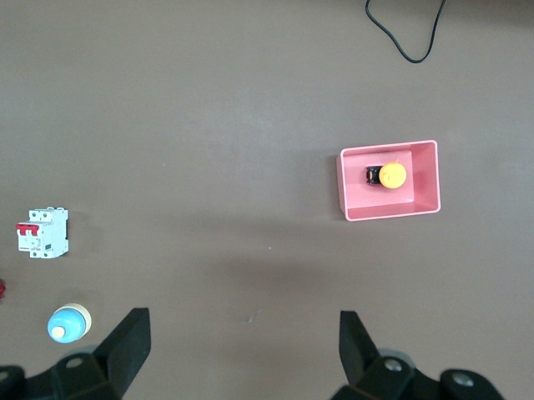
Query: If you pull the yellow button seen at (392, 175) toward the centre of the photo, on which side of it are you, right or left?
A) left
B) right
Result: A
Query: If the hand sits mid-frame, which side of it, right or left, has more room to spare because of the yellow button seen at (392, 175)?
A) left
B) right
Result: A
